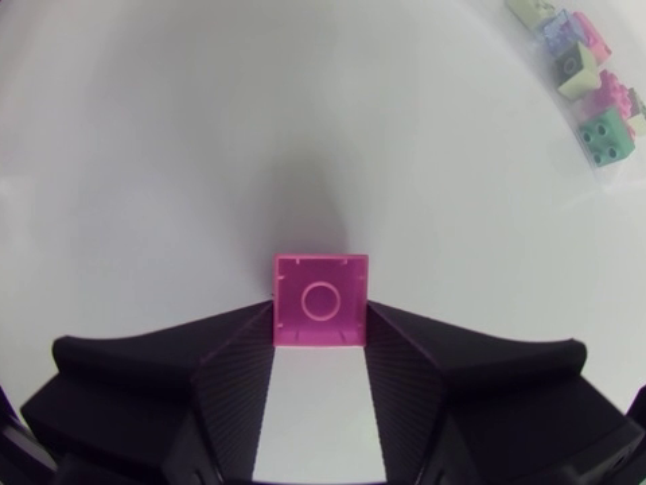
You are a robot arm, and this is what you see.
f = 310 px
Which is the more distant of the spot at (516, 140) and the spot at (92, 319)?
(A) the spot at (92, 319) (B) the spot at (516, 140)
B
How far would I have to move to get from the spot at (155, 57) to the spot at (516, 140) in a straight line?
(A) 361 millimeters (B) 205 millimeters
B
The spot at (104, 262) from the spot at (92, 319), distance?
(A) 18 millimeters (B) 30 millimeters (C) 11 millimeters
B
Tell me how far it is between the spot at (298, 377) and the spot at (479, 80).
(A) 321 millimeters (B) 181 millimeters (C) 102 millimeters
B
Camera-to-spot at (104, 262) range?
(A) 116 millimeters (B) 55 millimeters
A
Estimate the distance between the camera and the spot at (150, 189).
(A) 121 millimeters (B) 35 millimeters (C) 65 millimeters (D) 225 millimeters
A
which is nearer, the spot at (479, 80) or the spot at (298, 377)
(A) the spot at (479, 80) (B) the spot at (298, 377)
B
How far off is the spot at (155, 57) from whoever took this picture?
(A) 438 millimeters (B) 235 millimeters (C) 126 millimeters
C
